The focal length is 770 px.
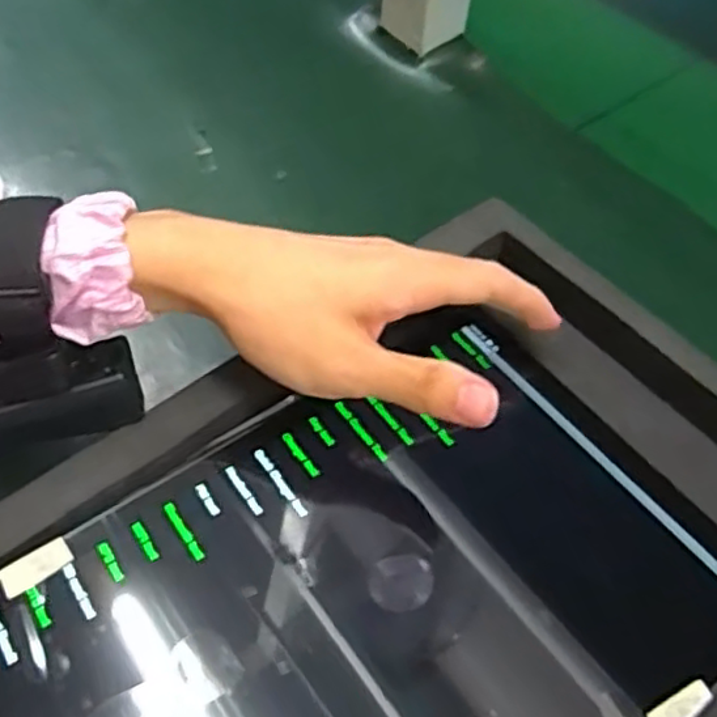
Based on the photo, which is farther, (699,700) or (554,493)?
(554,493)

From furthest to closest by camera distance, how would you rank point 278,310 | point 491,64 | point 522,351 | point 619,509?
point 619,509 > point 491,64 > point 522,351 > point 278,310

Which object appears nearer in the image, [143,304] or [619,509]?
[143,304]

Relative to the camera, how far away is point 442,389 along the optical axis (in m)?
0.27

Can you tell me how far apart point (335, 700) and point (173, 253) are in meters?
0.83

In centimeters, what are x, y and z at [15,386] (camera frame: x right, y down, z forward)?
(-12.6, 0.9, 27.7)

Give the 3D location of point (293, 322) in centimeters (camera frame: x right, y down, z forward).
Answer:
(-2.4, -1.4, 27.4)

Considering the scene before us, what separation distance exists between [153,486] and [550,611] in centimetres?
50.1

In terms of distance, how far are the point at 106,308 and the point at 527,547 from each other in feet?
1.87

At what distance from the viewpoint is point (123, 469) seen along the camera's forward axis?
0.30m

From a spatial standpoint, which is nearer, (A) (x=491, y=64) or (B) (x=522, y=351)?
(B) (x=522, y=351)

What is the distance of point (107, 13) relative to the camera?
0.54 m

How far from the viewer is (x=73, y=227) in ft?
0.87

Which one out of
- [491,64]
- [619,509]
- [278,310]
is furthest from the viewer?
[619,509]

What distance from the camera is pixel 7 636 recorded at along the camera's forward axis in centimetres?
25.7

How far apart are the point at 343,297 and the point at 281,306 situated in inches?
0.87

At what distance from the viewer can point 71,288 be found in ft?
0.87

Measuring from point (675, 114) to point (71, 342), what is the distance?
41.2 centimetres

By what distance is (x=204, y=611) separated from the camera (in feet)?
3.71

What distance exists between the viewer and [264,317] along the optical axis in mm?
273

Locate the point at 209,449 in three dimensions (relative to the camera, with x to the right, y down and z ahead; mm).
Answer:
(-59, 34, 305)

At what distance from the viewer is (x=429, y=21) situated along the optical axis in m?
0.47

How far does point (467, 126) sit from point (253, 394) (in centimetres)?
25.1
